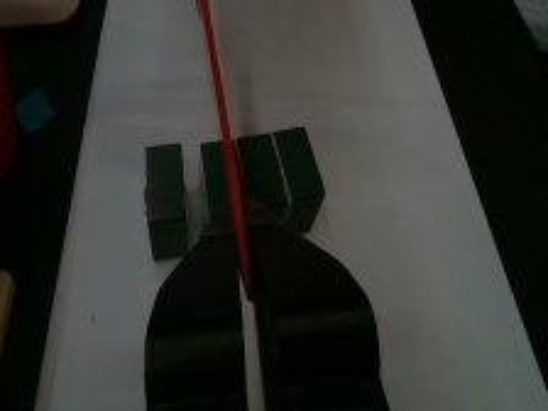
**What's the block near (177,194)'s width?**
0.8in.

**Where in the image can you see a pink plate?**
I don't see any pink plate in this image.

